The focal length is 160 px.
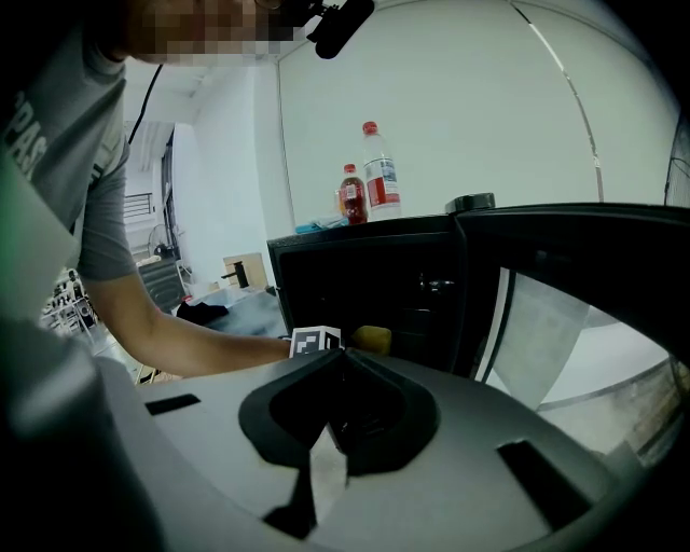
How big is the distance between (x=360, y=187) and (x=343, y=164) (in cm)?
51.1

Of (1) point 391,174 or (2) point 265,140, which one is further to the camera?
(2) point 265,140

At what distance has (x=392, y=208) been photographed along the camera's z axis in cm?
28.3

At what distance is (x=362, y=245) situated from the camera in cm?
21.2

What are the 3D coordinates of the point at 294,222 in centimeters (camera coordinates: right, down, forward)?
(-30.9, -29.1, 94.3)

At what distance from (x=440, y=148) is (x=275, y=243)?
73.0 cm

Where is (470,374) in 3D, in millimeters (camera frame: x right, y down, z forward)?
(128, 107, 128)

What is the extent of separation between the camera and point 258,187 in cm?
75.5

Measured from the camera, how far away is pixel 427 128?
522 mm

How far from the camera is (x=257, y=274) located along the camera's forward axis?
35.41 inches

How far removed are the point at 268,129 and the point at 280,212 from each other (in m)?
0.527

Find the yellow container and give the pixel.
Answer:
[373,340]

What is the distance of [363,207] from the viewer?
355 millimetres

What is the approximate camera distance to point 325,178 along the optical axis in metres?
0.783

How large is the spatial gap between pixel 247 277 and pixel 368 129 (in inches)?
39.84

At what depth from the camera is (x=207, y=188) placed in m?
1.033

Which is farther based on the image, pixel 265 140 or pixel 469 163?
pixel 265 140

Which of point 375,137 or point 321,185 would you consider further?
point 321,185
